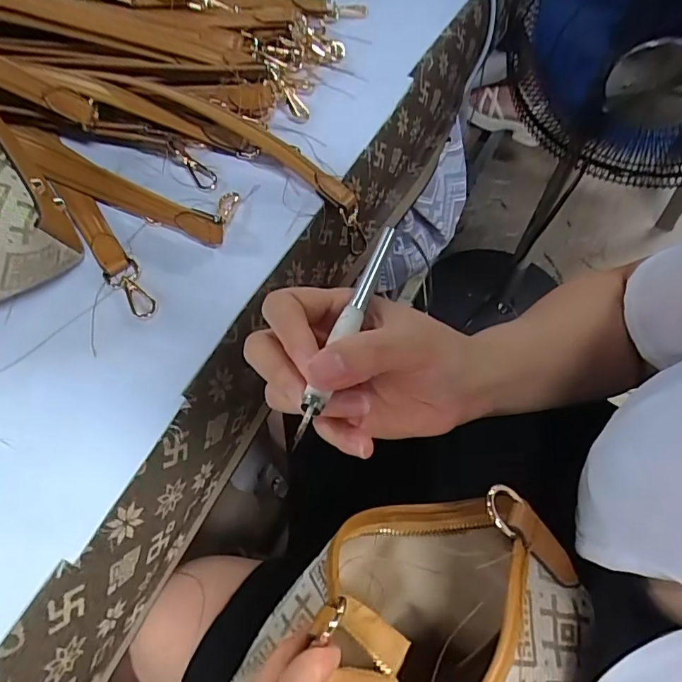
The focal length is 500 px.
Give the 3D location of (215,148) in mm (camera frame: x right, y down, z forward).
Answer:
(-98, -150, 393)

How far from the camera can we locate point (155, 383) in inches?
11.79

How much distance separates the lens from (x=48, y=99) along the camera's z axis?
1.184 feet

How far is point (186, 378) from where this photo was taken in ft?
0.989

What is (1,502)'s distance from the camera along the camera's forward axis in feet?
0.881

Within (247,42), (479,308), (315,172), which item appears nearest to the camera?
(315,172)

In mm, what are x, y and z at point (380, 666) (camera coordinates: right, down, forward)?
(18, 147, 228)

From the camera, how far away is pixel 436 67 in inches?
18.39

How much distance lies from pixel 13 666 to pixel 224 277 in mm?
235

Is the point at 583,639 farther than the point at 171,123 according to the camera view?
No

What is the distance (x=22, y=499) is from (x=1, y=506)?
0.011m

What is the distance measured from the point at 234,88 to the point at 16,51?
17.6 cm

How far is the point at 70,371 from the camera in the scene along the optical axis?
303 millimetres

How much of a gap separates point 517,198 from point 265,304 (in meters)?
1.290

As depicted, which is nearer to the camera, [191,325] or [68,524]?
[68,524]

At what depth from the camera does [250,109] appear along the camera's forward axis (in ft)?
1.298

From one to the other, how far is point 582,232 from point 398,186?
0.947 metres

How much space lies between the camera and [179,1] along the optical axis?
428mm

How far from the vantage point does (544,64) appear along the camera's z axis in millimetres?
545

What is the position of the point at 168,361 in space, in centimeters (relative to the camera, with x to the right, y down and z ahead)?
(-10.5, 1.2, 30.6)

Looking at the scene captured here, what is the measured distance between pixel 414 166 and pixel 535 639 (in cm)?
43.6

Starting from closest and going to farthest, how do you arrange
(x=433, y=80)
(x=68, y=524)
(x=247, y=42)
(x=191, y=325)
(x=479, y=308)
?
1. (x=68, y=524)
2. (x=191, y=325)
3. (x=247, y=42)
4. (x=433, y=80)
5. (x=479, y=308)

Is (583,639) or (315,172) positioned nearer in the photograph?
(583,639)
